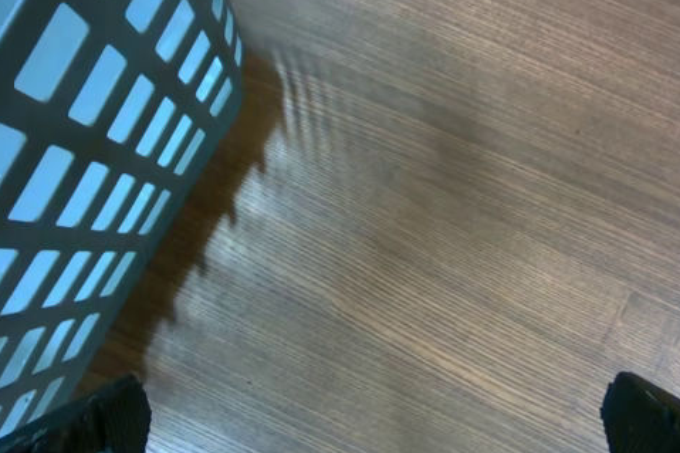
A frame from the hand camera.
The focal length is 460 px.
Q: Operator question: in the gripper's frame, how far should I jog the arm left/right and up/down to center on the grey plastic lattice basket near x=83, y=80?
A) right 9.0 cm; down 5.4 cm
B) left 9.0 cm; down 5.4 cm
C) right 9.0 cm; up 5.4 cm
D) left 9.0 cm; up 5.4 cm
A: D) left 9.0 cm; up 5.4 cm
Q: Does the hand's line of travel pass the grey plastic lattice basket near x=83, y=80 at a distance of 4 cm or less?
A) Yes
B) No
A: B) No
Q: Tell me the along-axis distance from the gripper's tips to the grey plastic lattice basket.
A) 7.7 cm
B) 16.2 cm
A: A) 7.7 cm
